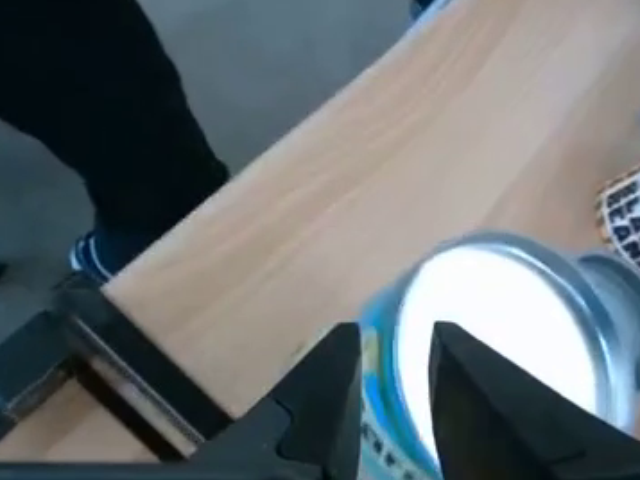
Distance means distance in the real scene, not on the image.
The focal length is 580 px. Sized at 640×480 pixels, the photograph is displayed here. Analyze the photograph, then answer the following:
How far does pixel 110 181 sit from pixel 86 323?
0.50 meters

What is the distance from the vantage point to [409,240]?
0.24 m

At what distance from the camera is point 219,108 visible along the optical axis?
3.873 feet

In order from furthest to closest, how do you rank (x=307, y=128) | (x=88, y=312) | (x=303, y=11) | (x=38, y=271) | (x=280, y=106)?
(x=303, y=11) > (x=280, y=106) > (x=38, y=271) > (x=307, y=128) > (x=88, y=312)

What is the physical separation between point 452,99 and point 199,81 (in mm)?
994

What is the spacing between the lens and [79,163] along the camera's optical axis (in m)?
0.63

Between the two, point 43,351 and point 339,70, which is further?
point 339,70

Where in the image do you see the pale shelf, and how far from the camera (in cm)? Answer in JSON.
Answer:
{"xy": [352, 156], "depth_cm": 24.8}

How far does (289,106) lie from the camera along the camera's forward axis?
4.036 feet

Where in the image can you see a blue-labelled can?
(522,335)

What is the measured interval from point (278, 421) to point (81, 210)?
1.03m

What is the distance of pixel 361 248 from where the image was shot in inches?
9.23

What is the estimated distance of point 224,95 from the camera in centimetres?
119.3

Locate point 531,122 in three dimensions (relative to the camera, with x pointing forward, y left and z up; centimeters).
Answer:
(28.6, -10.6, 5.9)

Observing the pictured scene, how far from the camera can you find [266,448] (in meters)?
0.06

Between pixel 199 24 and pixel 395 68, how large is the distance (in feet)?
3.51

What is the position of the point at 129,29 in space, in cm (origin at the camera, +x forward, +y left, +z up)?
(59.8, 19.1, 21.3)

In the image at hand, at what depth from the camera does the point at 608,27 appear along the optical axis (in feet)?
1.08

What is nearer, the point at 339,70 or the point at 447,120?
the point at 447,120
